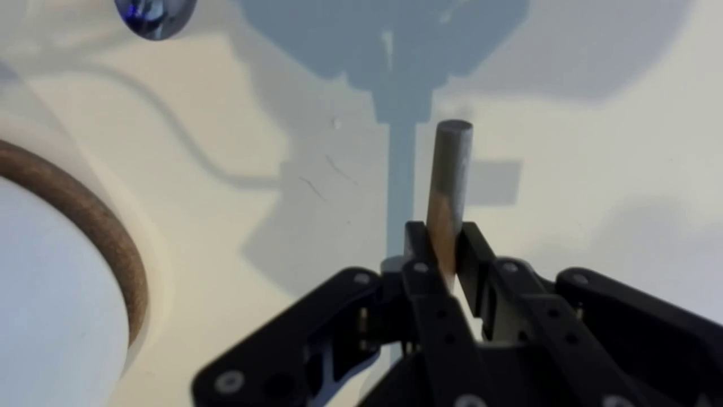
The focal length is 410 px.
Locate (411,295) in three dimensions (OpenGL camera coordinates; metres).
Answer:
(0.012, -0.024, -0.109)

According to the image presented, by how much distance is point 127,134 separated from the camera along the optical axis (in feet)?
0.726

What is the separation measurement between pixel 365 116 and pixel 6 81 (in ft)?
0.593

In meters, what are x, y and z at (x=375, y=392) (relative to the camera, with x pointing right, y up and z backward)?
(0.002, -0.038, -0.084)

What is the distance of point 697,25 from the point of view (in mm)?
214

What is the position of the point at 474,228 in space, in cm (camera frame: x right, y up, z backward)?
(4.2, -0.9, -16.0)

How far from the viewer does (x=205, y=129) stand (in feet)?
0.732

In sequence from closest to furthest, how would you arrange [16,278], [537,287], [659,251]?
[537,287] → [16,278] → [659,251]

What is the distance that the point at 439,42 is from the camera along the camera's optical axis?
8.33 inches

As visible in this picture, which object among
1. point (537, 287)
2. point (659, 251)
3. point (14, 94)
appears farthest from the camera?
point (659, 251)

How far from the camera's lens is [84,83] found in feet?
0.688

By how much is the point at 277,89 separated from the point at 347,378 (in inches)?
6.04

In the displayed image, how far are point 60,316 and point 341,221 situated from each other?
5.63 inches

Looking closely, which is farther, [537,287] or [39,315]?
[39,315]

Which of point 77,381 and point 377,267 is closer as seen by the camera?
point 77,381

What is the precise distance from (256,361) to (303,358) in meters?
0.010

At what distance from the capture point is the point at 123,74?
0.209 meters

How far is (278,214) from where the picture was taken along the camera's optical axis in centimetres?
24.7

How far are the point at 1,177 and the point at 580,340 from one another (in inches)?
10.03

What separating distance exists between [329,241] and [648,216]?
8.02 inches

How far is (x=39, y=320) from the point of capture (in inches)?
6.72

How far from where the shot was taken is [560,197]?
254 millimetres

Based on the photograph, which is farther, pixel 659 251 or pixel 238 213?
pixel 659 251
